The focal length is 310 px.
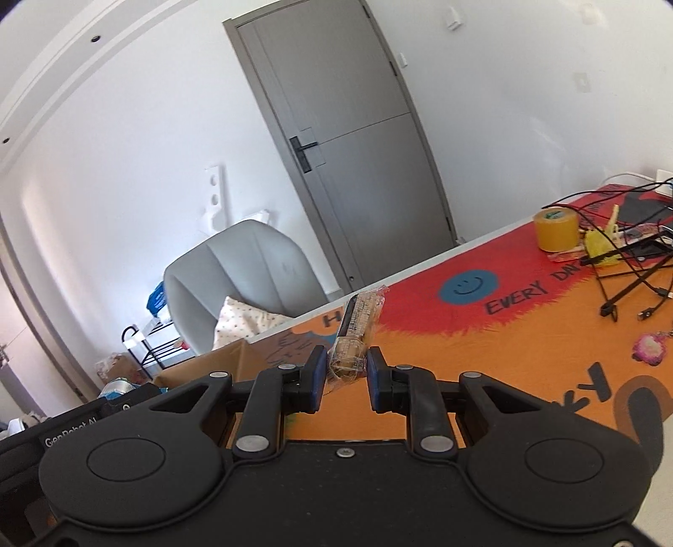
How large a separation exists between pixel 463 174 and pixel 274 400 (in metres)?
1.696

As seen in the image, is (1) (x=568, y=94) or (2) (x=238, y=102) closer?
(1) (x=568, y=94)

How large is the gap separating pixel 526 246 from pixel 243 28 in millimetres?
1981

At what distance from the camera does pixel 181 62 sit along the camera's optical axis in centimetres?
142.4

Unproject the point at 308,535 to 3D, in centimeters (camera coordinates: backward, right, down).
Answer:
(-3.5, -0.5, 3.8)

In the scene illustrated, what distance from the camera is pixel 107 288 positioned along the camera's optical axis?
1.894 metres

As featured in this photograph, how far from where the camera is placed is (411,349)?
0.385 meters

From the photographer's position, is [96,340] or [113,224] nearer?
[113,224]

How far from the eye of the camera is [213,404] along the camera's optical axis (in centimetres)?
7.2

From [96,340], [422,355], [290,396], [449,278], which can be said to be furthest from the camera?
[96,340]

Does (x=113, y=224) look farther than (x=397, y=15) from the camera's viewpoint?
Yes

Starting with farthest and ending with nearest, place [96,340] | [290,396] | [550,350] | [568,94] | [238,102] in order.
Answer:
[96,340], [238,102], [568,94], [550,350], [290,396]

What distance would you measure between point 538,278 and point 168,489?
47.1 cm

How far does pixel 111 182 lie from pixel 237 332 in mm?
1692

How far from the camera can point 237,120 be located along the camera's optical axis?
1633 millimetres

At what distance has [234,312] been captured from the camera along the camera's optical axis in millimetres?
895

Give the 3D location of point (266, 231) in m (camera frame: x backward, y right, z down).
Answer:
(-0.980, -0.256, -0.150)

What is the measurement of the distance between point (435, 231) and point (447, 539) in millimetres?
2135

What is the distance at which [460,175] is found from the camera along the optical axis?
1576 mm

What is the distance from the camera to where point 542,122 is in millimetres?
753

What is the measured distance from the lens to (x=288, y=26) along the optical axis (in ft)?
4.724

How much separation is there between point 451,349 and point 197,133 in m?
1.902

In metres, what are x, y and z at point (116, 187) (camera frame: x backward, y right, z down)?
(-1.647, -1.557, -0.613)
